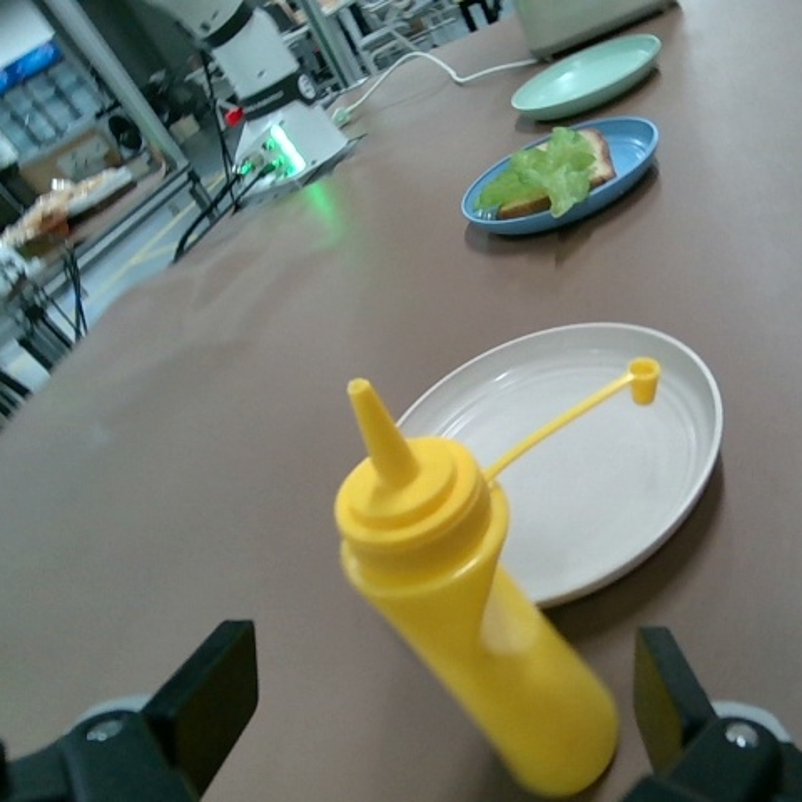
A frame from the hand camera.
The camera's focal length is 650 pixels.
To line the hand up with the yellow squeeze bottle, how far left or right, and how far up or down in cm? left: 0.7 cm; up: 3.5 cm
